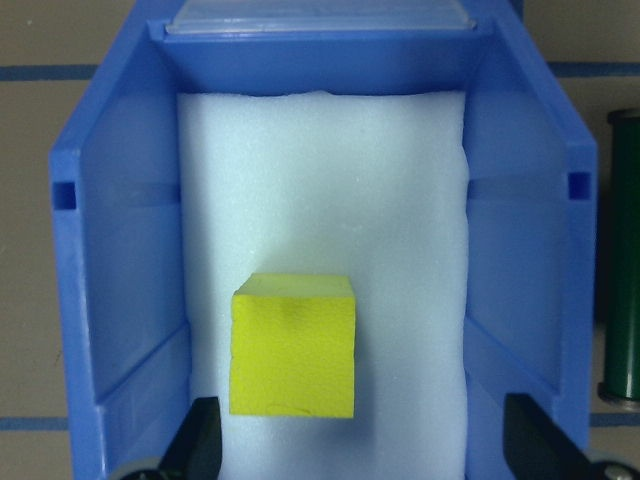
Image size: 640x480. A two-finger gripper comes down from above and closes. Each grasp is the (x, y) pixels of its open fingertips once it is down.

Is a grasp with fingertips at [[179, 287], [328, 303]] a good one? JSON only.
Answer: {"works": false, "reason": "finger_hits_object"}

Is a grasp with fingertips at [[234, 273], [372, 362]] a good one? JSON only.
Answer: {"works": true}

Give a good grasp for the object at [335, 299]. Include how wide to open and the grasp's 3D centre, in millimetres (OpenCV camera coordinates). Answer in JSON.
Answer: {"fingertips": [[221, 336], [370, 339]], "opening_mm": 80, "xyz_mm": [-15, 52, 249]}

